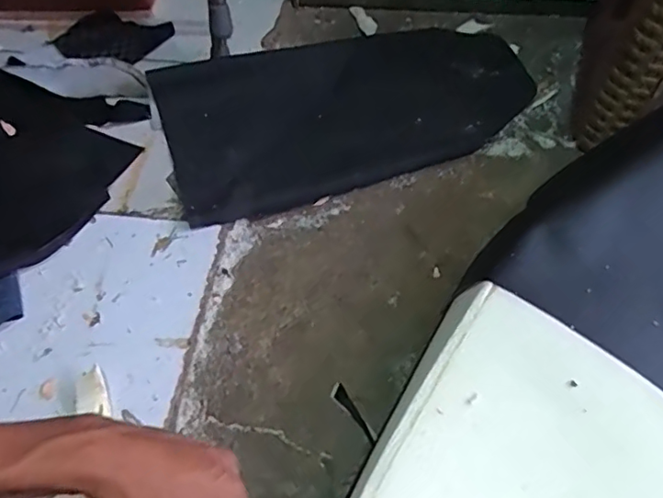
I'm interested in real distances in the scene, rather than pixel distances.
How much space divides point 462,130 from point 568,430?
17.94 inches

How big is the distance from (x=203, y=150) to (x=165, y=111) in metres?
0.094

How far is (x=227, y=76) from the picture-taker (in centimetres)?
81.2

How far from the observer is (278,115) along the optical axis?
2.533 feet

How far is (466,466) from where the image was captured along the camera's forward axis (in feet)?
1.506

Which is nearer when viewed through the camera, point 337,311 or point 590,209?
point 590,209

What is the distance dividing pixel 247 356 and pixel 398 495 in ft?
0.775

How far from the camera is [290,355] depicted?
617 mm

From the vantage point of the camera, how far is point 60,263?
0.674m

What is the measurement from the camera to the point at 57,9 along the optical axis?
0.922m

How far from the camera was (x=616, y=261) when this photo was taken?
533 millimetres

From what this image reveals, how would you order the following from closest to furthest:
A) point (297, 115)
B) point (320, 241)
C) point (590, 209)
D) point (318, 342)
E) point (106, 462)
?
1. point (106, 462)
2. point (590, 209)
3. point (318, 342)
4. point (320, 241)
5. point (297, 115)

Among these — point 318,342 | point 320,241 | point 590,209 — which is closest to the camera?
point 590,209

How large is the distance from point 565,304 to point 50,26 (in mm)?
886

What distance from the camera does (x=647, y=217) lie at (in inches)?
21.57

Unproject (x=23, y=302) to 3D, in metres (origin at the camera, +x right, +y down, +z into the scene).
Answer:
(-0.344, 0.060, 0.631)

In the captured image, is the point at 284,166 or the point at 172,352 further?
the point at 284,166

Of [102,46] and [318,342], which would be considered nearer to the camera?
[318,342]

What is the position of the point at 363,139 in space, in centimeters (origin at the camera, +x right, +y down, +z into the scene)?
(4.3, -14.9, 76.7)

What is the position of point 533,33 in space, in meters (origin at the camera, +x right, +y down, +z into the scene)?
(0.310, -0.331, 0.868)

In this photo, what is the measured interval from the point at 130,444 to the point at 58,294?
34.3 cm

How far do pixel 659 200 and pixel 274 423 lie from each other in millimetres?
443

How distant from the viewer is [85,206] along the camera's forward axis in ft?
2.331
